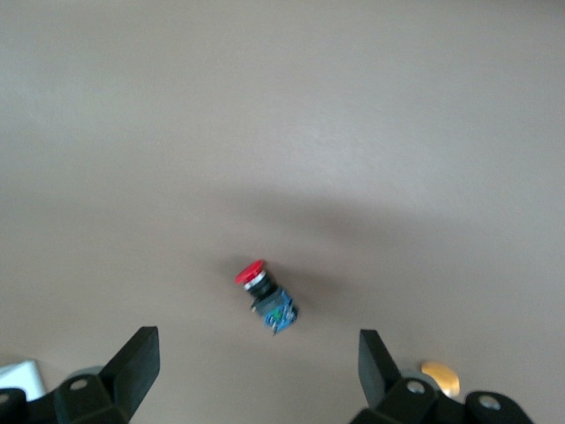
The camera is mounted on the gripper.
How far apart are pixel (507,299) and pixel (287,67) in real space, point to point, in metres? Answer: about 0.346 metres
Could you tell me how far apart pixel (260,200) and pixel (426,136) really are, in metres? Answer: about 0.194 metres
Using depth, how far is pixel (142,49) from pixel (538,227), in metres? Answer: about 0.482 metres
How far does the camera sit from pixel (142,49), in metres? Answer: about 0.402 metres
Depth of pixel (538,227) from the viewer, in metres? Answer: about 0.351 metres
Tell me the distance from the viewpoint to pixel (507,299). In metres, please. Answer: about 0.363 metres
